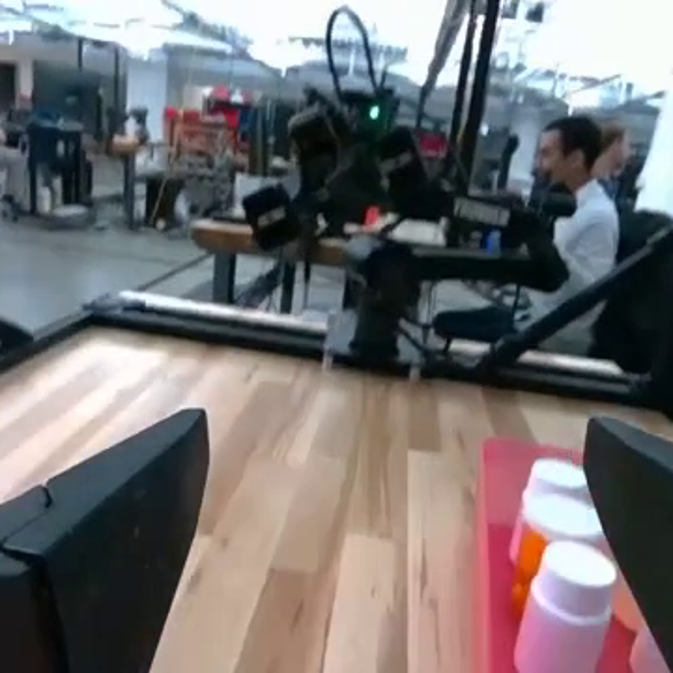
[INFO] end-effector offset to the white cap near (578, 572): Right: 10.3 centimetres / down: 15.6 centimetres / forward: 14.8 centimetres.
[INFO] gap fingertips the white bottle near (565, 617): 24.5 centimetres.
